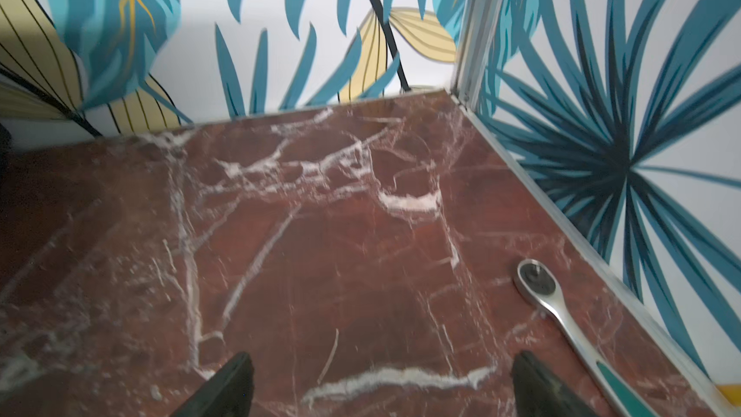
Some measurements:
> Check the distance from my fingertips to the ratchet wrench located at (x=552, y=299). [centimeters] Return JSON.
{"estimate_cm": 18.0}
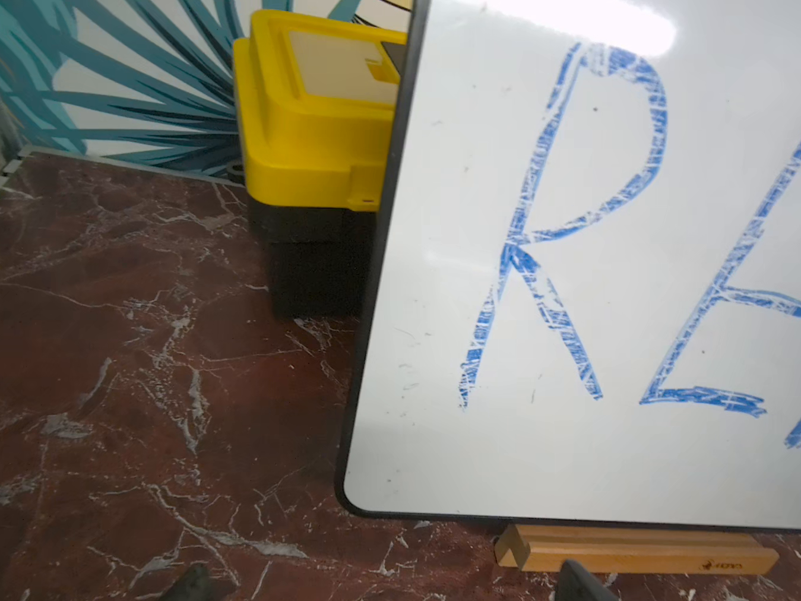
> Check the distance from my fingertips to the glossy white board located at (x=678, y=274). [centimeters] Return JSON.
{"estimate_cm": 19.4}
